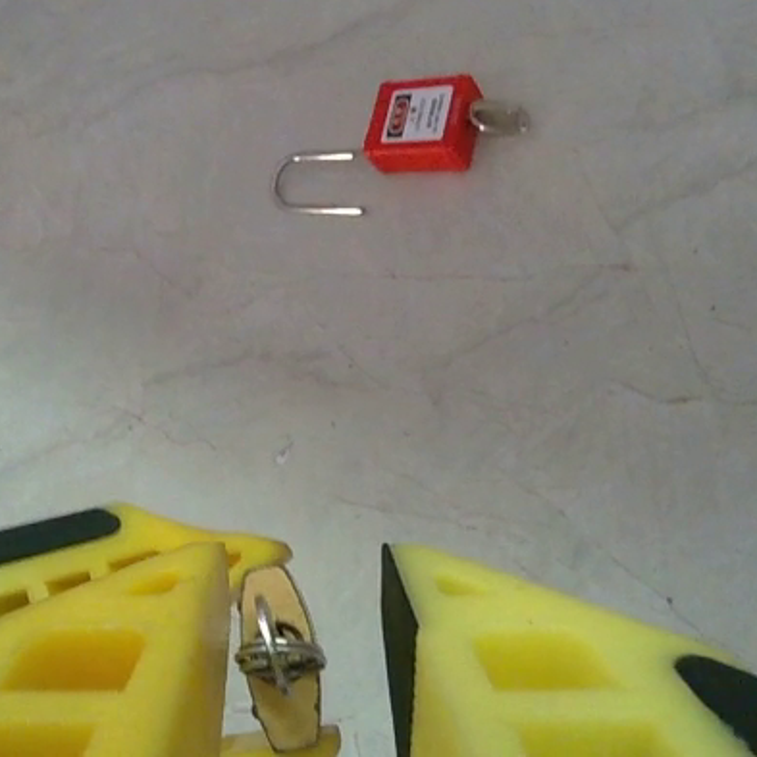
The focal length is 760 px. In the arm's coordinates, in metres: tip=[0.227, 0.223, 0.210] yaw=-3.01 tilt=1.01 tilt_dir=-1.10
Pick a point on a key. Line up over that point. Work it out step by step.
Key: pixel (287, 652)
Where the gripper would land: (591, 637)
Gap right in the image ≈ -0.024 m
Gap up in the image ≈ -0.007 m
Image right, in the arm's axes = (cos(yaw), sin(yaw)) = (cos(-3.01), sin(-3.01)) = (-0.991, -0.131)
Image up, in the arm's axes = (-sin(yaw), cos(yaw)) = (0.131, -0.991)
Move = gap right × image right + gap up × image up = -0.024 × (-0.991, -0.131) + (-0.007) × (0.131, -0.991) = (0.023, 0.010) m
Target = tip + move = (0.227, 0.223) + (0.023, 0.010) = (0.250, 0.233) m
Length of the move = √(0.023² + 0.010²) = 0.025 m
Already lined up (within 0.02 m)? 0.025 ≥ 0.02, so no
